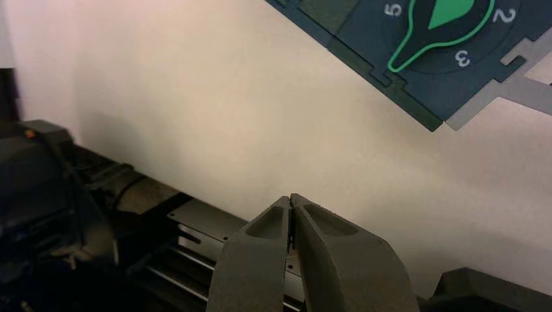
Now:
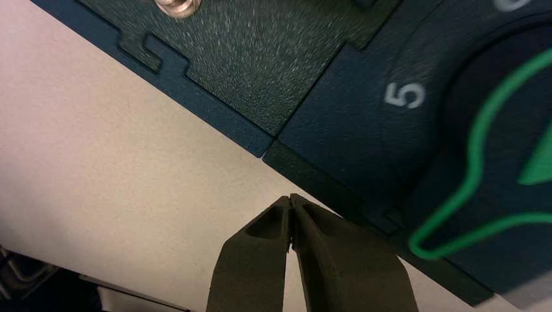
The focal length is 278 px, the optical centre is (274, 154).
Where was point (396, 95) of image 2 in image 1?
[389, 10]
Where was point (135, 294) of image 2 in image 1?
[213, 211]
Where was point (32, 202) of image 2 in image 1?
[163, 130]
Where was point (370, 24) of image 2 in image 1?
out of view
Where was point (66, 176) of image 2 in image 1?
[191, 109]
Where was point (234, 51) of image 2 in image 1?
out of view
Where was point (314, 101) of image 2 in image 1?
[353, 15]
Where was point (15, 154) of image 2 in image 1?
[163, 94]
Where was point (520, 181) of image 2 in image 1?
[429, 27]
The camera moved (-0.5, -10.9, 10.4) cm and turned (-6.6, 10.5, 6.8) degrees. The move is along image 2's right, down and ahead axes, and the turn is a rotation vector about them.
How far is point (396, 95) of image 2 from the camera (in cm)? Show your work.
Match in image 1: (389, 10)
Lens distortion: small
With the camera's turn undone = (389, 10) rotated by (6.6, -10.5, -6.8) degrees = (319, -34)
Shift in y = -34 − 95 = -129 px
Pixels from centre = -34 − 154 = -188 px
Depth = (focal length × move down − pixels from centre × move ahead) / shift = (278 × (-10.9) − (-188) × 10.4) / (-129) = (-3030.2 − (-1955.2)) / (-129) = -1075 / (-129) = 8.3 cm
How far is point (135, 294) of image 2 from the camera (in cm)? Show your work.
Match in image 1: (213, 211)
Lens distortion: small
With the camera's turn undone = (213, 211) rotated by (6.6, -10.5, -6.8) degrees = (164, 191)
Shift in y = 191 − 294 = -103 px
Pixels from centre = 191 − 154 = 37 px
Depth = (focal length × move down − pixels from centre × move ahead) / shift = (278 × (-10.9) − 37 × 10.4) / (-103) = (-3030.2 − 384.8) / (-103) = -3415 / (-103) = 33.2 cm
